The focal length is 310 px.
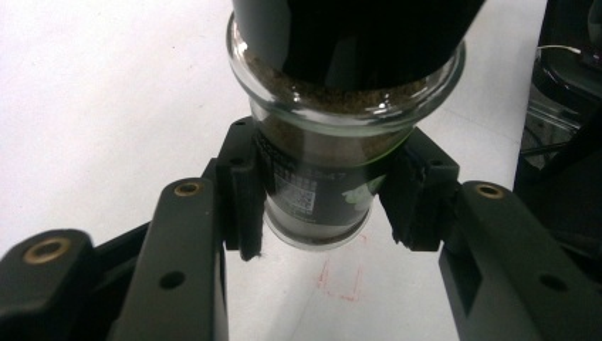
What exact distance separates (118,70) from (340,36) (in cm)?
27.0

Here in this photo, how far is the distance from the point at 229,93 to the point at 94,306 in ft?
0.719

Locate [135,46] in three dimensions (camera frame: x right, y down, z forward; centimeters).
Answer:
(-14.7, -11.1, 27.4)

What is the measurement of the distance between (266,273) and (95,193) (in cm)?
12.7

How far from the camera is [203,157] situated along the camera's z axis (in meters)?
0.228

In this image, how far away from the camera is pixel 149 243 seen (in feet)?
0.199

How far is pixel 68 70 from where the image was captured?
0.253 meters

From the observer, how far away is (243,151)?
9.1 centimetres

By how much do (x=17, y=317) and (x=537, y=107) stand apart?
153.9 centimetres

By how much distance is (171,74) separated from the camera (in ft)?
0.863

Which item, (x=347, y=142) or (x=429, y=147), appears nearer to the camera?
(x=347, y=142)

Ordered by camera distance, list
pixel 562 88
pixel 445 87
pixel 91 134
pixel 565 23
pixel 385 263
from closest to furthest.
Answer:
pixel 445 87 → pixel 385 263 → pixel 91 134 → pixel 562 88 → pixel 565 23

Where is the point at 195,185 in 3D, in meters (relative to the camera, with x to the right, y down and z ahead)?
(-0.027, 0.004, 0.080)

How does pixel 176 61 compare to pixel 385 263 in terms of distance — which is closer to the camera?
pixel 385 263

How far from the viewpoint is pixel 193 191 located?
3.15 inches

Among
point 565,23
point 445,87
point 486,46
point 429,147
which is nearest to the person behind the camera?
point 445,87

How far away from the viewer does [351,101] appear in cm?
6.1

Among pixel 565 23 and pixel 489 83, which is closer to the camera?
pixel 489 83

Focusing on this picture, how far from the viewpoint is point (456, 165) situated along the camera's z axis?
0.274ft

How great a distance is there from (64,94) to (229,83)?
0.129 m

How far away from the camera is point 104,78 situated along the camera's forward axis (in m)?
0.253

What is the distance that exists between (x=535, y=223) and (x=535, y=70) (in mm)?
846

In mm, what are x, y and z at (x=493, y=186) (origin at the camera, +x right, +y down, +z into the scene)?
(51, 4, 81)
